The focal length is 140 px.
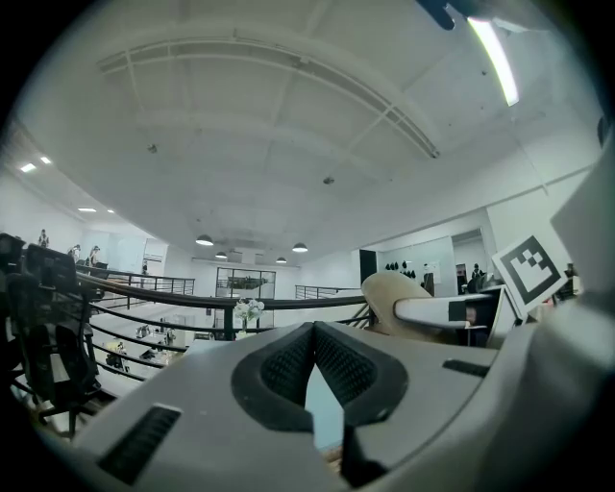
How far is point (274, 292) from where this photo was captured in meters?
7.593

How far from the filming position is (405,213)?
2.788 m

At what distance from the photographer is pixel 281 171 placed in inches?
117.61

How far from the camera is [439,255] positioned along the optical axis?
3.469 metres

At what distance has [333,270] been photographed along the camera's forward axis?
5.678 m

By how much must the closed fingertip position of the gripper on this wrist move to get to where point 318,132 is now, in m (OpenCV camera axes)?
(0.156, -2.038, 2.012)

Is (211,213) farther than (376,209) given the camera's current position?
Yes

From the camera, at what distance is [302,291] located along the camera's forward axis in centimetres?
740.6

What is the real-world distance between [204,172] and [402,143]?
165.33 inches

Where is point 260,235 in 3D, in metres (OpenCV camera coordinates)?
(-2.017, -0.452, 5.886)

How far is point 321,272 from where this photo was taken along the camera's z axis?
20.828 ft

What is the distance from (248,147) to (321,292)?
5582 mm

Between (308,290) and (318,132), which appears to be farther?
(308,290)

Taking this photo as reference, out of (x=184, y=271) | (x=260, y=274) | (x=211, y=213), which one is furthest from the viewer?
(x=260, y=274)

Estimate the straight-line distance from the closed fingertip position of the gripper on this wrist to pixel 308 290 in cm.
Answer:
710.3

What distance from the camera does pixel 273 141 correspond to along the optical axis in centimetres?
227.2

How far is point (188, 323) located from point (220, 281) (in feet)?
9.118

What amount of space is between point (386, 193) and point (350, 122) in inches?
75.38

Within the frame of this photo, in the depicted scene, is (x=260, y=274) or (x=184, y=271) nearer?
(x=184, y=271)

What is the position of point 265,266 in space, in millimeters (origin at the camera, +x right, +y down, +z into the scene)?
(-2377, 1098, 7719)

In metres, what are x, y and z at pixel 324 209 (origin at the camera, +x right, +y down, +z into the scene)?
(0.471, -1.168, 4.381)

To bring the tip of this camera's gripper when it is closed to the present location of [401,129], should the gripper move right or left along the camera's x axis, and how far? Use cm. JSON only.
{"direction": "right", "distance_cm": 145.6}

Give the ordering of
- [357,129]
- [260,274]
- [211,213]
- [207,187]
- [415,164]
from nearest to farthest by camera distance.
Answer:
1. [357,129]
2. [415,164]
3. [207,187]
4. [211,213]
5. [260,274]

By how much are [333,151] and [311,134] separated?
22.04 inches

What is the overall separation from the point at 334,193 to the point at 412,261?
3396mm

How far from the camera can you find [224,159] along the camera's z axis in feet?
8.160

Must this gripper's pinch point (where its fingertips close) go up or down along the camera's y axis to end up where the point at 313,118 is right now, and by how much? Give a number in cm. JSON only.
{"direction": "up", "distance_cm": 211.0}
